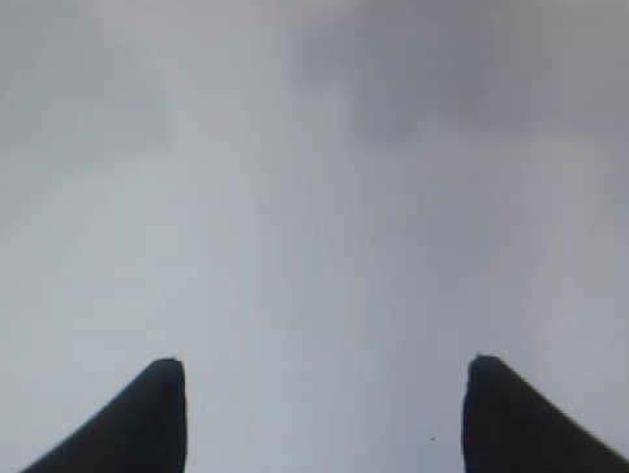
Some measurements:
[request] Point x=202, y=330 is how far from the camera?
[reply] Point x=202, y=330 sits about 26.8 cm away.
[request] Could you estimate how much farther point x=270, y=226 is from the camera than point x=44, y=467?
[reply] I'd say 18.2 cm.
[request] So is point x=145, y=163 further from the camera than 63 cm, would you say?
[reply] no
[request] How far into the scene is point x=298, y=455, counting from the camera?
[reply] Point x=298, y=455 sits about 27.9 cm away.
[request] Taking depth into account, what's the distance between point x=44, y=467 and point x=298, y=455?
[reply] About 21.0 cm.
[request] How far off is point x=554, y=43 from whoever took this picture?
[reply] Its depth is about 26.1 cm.
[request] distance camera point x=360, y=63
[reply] Depth: 25.6 cm.
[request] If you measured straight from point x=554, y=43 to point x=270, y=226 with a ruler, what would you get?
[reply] About 13.7 cm apart.
